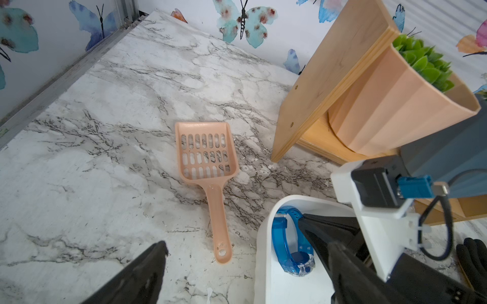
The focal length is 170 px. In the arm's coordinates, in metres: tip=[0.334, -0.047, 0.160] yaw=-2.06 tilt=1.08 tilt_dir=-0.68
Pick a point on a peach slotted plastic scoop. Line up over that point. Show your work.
Peach slotted plastic scoop: pixel (207, 155)
Where the gripper would land: (206, 264)
Gap right in the image ≈ -0.018 m
Gap up in the image ≈ 0.142 m
Image right, in the arm's axes = (cos(yaw), sin(yaw)) = (cos(-2.06), sin(-2.06)) = (-0.470, -0.883)
Image up, in the arm's axes = (-sin(yaw), cos(yaw)) = (0.883, -0.470)
Move = gap right × image right + gap up × image up = -0.018 × (-0.470, -0.883) + 0.142 × (0.883, -0.470) = (0.134, -0.051) m
Target = tip + move = (0.334, -0.047) + (0.134, -0.051) = (0.468, -0.098) m
Length of the move = √(0.134² + (-0.051)²) = 0.143 m
Lined up to begin with (within 0.02 m)? 0.143 ≥ 0.02, so no
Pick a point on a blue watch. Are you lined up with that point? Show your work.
Blue watch: pixel (296, 263)
Where the gripper would land: (206, 264)
Gap right in the image ≈ 0.101 m
Gap up in the image ≈ 0.000 m
Image right, in the arm's axes = (cos(yaw), sin(yaw)) = (cos(-2.06), sin(-2.06)) = (-0.470, -0.883)
Image up, in the arm's axes = (-sin(yaw), cos(yaw)) = (0.883, -0.470)
Move = gap right × image right + gap up × image up = 0.101 × (-0.470, -0.883) + 0.000 × (0.883, -0.470) = (-0.047, -0.089) m
Target = tip + move = (0.334, -0.047) + (-0.047, -0.089) = (0.287, -0.136) m
Length of the move = √((-0.047)² + (-0.089)²) = 0.101 m
Lined up (within 0.02 m)? 0.101 ≥ 0.02, so no
